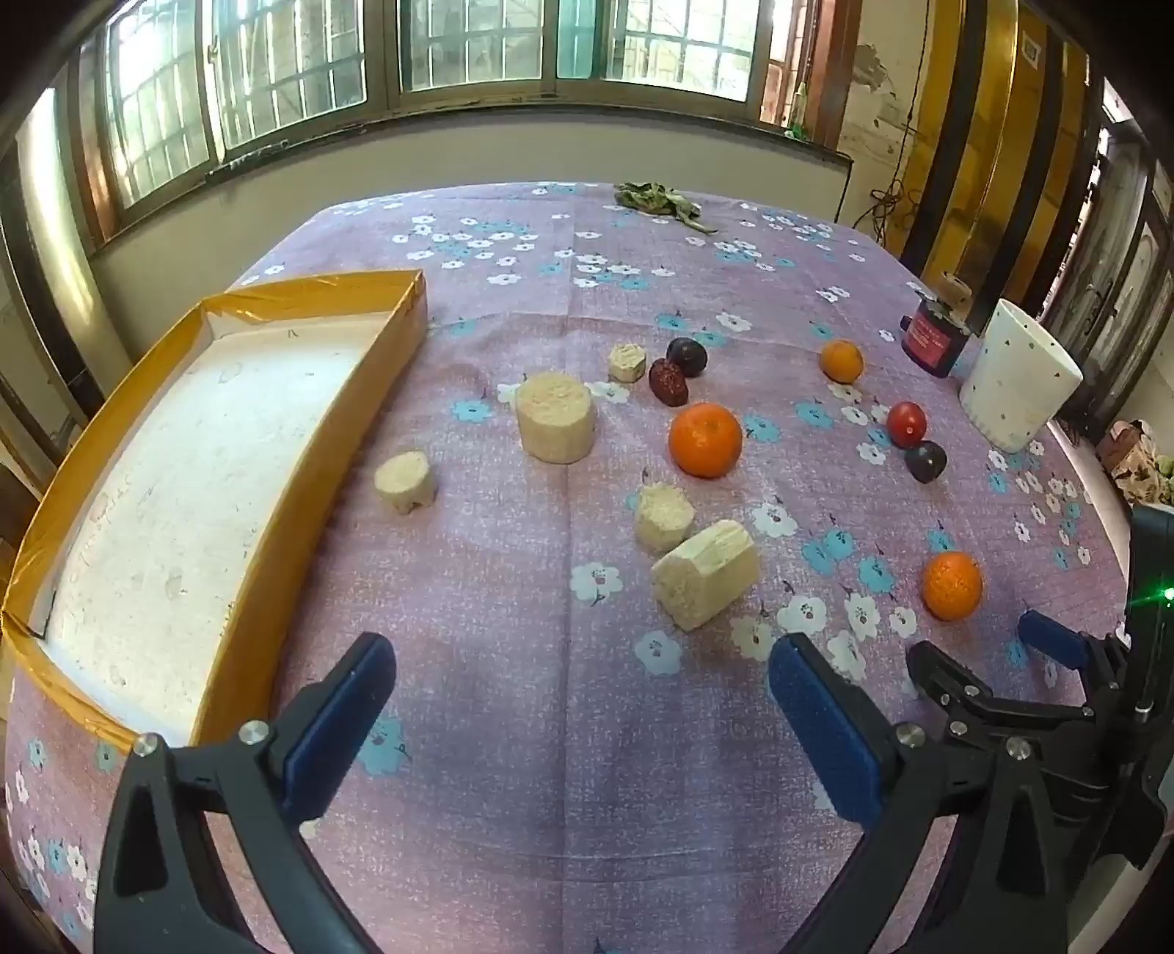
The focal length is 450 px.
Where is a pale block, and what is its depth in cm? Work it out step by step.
Pixel: (556, 417)
Opposite edges: (543, 371), (570, 464)
Size in the image = sqrt((570 - 543)^2 + (464 - 371)^2) = 97 px
Real size: about 4.7 cm
Distance = focal length * real size / size in the image = 450 * 4.7 / 97 = 21.8 cm
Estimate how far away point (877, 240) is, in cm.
105.4
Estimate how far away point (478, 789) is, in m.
0.129
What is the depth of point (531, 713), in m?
0.146
